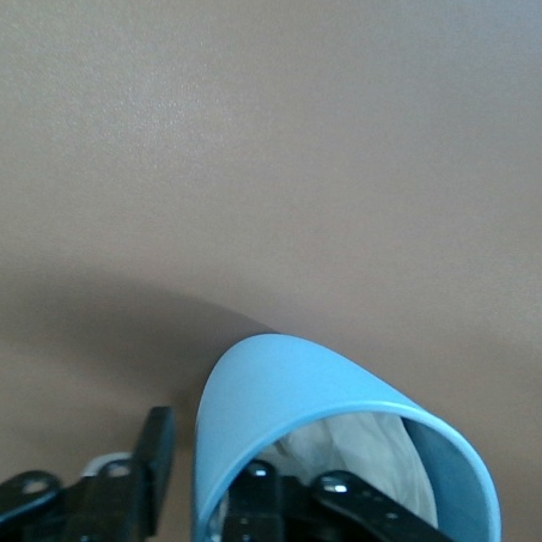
1. What do the fingertips have to move, sideways, up/down and forward/back, to reach the matte light-blue cup? Use cm.
right: 2.6 / up: 2.5 / back: 1.6
